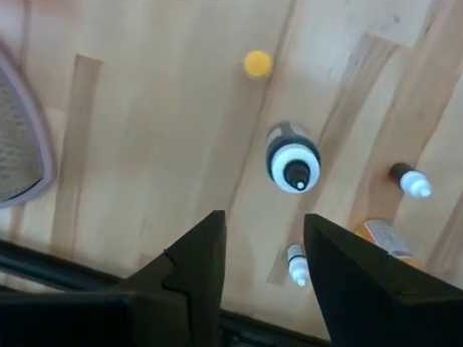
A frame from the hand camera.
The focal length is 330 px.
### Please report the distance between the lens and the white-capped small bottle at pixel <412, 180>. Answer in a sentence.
The image puts the white-capped small bottle at pixel <412, 180> at a depth of 0.242 m.

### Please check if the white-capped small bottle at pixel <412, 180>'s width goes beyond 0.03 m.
no

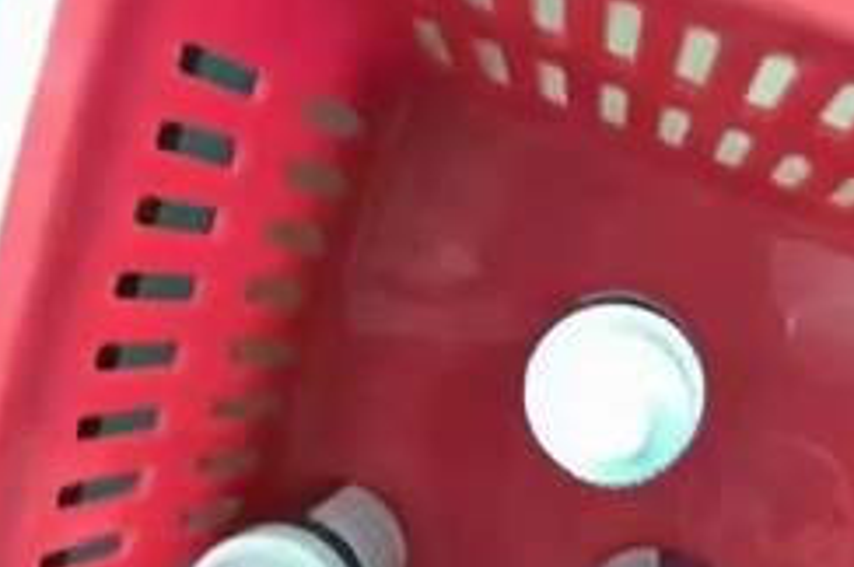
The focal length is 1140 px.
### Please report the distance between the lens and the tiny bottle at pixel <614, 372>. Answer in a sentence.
The image puts the tiny bottle at pixel <614, 372> at a depth of 0.104 m.

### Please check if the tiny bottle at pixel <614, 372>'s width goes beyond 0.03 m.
no

